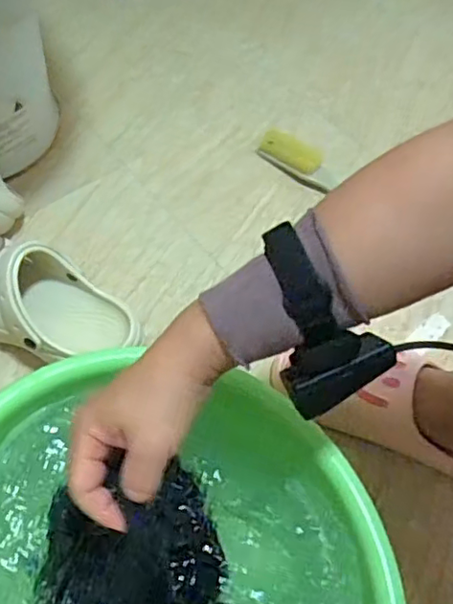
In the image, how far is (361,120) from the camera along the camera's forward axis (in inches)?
35.58

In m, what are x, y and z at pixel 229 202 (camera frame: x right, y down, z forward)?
(0.002, -0.136, 0.804)

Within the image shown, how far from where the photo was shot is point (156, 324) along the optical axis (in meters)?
0.681

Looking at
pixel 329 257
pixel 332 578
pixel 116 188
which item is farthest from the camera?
pixel 116 188

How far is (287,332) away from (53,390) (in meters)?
0.230

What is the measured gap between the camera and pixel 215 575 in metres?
0.500

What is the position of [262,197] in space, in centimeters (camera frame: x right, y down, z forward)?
(4.7, -14.3, 80.8)

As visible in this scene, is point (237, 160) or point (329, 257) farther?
point (237, 160)

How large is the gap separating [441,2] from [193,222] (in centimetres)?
93.3

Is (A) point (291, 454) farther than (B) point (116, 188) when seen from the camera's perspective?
No

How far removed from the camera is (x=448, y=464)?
650 millimetres

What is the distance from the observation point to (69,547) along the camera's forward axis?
1.619ft

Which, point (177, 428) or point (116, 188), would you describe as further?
point (116, 188)

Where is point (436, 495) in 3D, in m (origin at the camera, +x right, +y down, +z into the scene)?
(0.204, 0.189, 0.654)

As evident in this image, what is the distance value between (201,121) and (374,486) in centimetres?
53.3

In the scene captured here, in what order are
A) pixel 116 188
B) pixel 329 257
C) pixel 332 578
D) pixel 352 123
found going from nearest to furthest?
1. pixel 329 257
2. pixel 332 578
3. pixel 116 188
4. pixel 352 123

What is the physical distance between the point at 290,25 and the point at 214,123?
0.559 m

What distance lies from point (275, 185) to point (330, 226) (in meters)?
0.464

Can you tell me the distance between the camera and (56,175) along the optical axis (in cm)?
76.5

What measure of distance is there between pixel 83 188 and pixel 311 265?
0.469m

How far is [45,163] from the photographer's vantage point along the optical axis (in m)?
0.777

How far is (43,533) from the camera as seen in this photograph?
0.493 m

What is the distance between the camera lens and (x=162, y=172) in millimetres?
807
